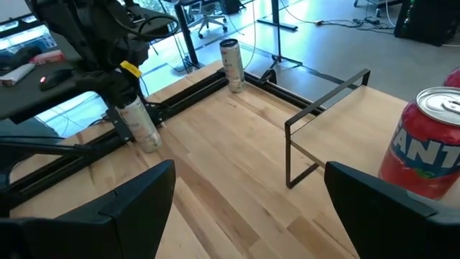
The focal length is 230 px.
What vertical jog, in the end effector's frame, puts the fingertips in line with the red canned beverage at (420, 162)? Down by 50 millimeters.
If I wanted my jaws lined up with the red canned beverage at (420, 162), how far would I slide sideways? Right by 166 millimeters.
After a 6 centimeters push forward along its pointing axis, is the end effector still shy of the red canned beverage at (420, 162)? Yes.
